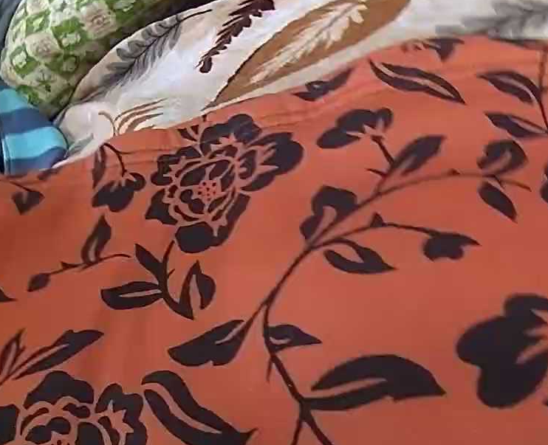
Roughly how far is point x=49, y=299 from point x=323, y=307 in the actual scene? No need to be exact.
Straight line: 11 centimetres.
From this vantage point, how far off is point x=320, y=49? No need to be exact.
It's about 31 centimetres away.
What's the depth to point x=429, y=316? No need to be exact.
About 10 centimetres from the camera.
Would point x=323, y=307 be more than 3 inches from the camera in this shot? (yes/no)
yes
